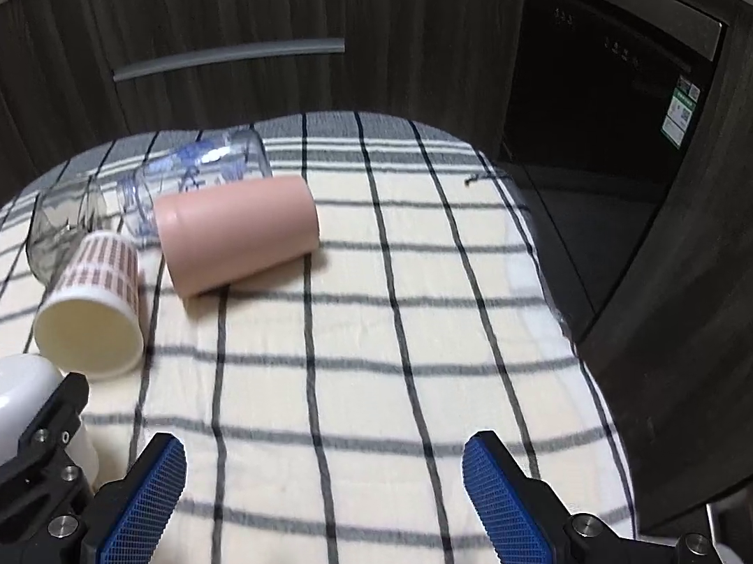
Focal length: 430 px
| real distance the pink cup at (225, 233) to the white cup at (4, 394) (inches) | 6.5 |
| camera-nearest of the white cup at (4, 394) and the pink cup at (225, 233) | white cup |
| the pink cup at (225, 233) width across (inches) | 2.5 |
